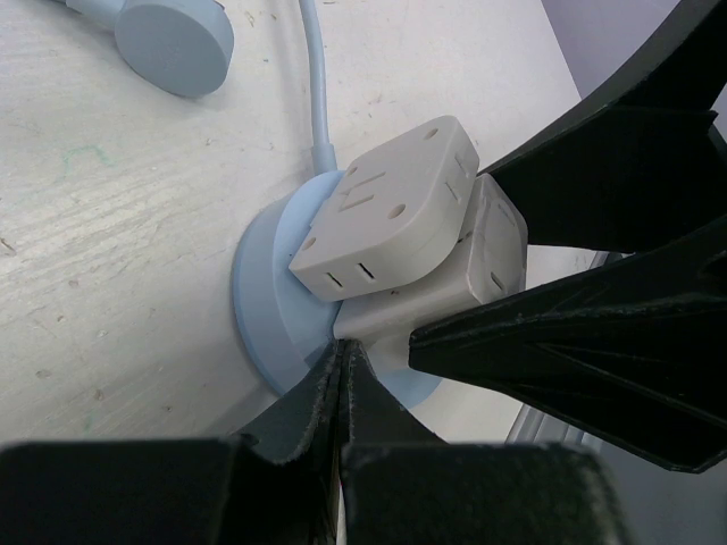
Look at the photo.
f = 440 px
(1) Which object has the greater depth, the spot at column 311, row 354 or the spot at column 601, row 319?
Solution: My answer is the spot at column 311, row 354.
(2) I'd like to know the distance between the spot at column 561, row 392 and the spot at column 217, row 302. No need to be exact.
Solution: The distance is about 12 centimeters.
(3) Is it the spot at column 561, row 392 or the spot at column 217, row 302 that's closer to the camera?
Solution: The spot at column 561, row 392 is closer.
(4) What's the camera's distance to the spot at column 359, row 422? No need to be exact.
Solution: Estimated at 8 centimeters.
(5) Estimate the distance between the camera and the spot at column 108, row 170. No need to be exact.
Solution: About 14 centimeters from the camera.
